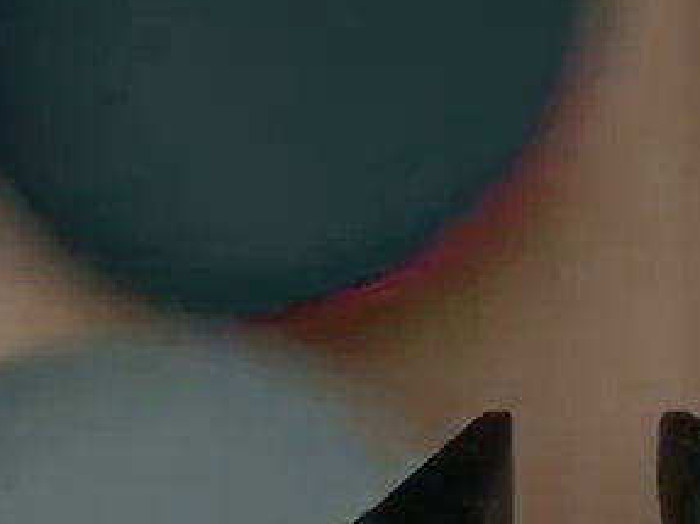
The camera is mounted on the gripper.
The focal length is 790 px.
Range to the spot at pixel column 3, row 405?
approximately 218 mm
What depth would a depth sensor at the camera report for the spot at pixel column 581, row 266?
approximately 258 mm
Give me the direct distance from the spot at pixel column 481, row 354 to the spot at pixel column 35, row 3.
approximately 169 mm
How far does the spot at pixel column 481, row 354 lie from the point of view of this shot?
approximately 261 mm
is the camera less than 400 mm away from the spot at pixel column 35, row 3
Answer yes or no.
yes
